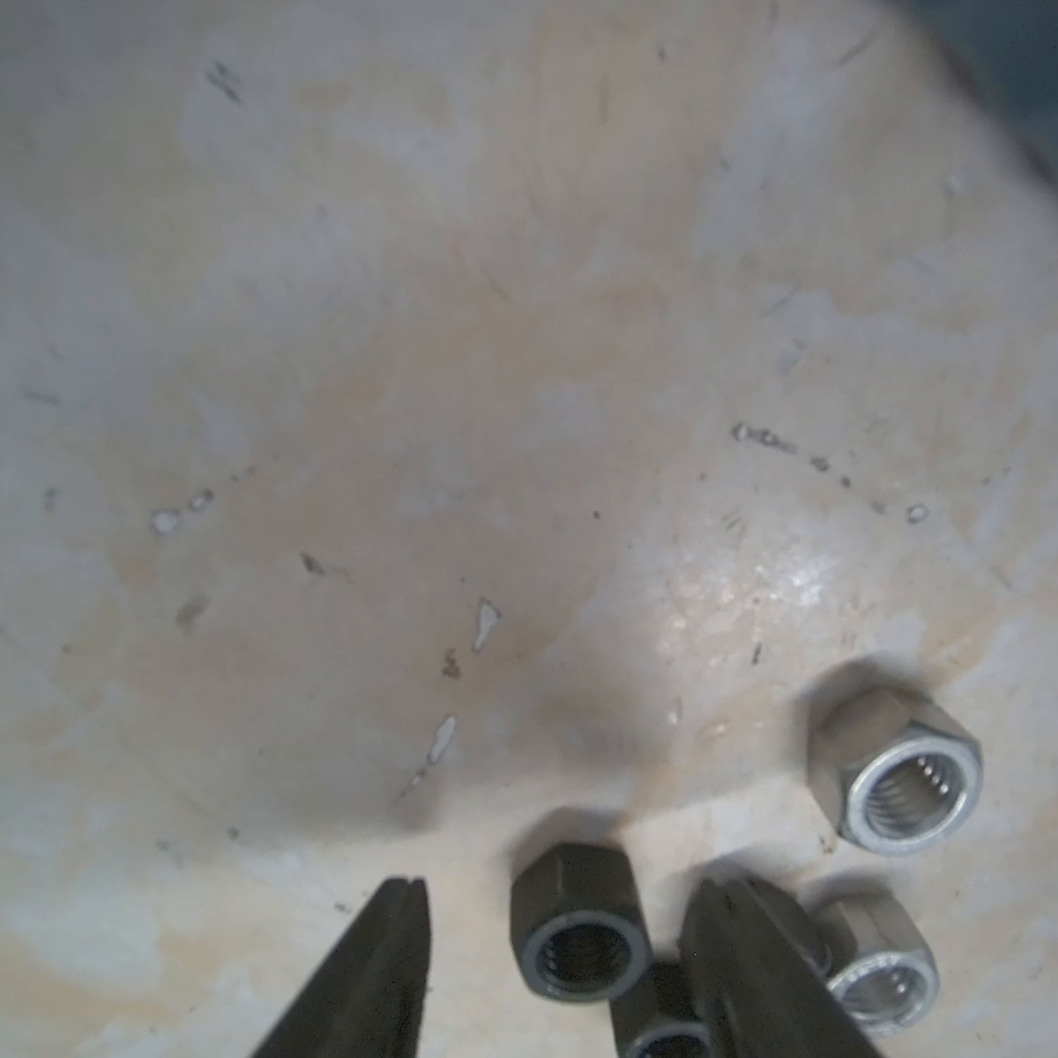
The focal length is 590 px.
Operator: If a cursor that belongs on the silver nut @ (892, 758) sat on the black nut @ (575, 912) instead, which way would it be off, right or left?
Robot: left
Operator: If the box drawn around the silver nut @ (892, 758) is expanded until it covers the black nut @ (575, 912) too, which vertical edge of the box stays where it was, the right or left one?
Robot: right
